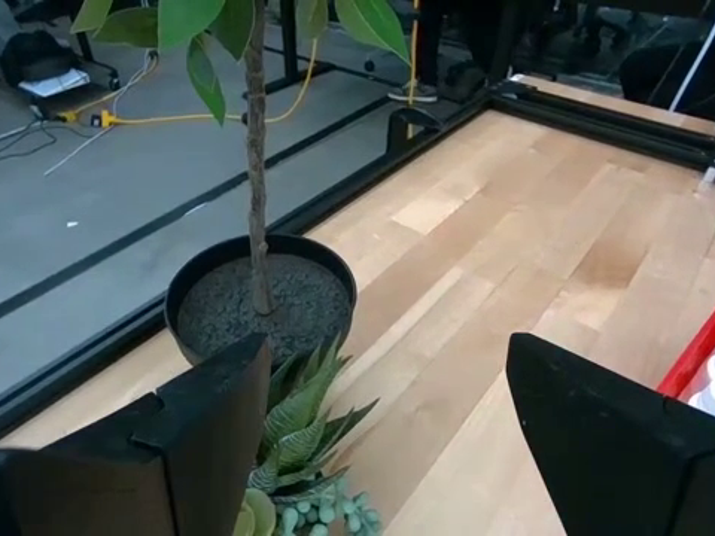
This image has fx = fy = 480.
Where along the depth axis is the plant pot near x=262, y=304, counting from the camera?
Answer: 30 centimetres
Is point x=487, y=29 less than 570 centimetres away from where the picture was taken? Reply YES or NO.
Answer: YES
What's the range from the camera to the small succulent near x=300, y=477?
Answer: 23 centimetres
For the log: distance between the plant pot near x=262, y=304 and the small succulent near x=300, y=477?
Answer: 11 centimetres
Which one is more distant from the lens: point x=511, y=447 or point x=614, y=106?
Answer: point x=614, y=106
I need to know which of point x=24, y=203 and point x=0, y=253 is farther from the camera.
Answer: point x=24, y=203
